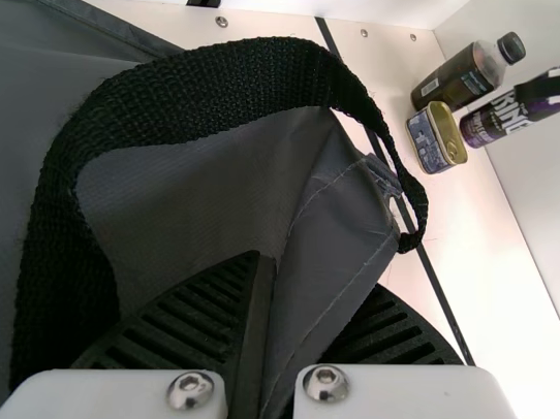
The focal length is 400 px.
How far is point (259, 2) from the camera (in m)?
0.479
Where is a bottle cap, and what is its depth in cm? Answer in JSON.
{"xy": [511, 47], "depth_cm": 53.0}
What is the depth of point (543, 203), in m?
0.692
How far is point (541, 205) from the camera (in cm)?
69.4
